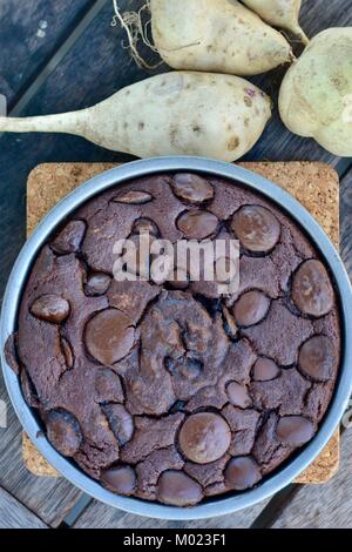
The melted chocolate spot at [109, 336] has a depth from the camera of 61.3 cm.
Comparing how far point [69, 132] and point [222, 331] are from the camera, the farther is point [69, 132].
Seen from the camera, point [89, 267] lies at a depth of 62.5 cm.
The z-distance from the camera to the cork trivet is 70.6 cm.
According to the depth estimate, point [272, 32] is 69.6 cm from the camera.
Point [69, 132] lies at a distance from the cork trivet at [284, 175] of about 14.0 cm.
